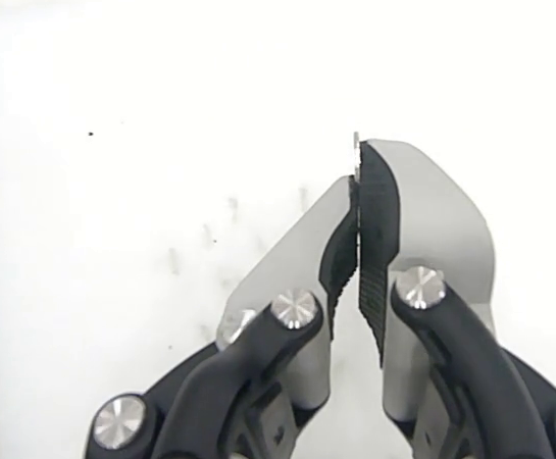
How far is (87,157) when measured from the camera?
234mm

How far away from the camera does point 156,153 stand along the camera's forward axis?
231 mm

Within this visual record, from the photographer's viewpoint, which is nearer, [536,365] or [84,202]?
[536,365]

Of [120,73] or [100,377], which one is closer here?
[100,377]

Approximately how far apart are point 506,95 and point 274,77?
11.4 centimetres

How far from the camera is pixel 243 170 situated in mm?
224

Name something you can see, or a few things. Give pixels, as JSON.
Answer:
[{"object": "key", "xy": [354, 141]}]

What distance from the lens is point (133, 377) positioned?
205 mm

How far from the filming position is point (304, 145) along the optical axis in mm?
224

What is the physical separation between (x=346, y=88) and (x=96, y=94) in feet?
0.40

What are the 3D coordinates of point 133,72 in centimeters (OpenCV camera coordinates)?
(-6.9, -7.9, 24.4)

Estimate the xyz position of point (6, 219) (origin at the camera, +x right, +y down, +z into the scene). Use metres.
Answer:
(-0.117, -0.005, 0.230)

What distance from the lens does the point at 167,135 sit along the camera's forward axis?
0.23 meters

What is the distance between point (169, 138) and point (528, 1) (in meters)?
0.20

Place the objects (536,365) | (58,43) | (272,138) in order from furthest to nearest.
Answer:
(58,43) → (272,138) → (536,365)

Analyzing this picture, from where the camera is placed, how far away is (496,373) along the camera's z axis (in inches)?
2.88

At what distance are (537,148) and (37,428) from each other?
0.24 metres

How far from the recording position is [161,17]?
252mm
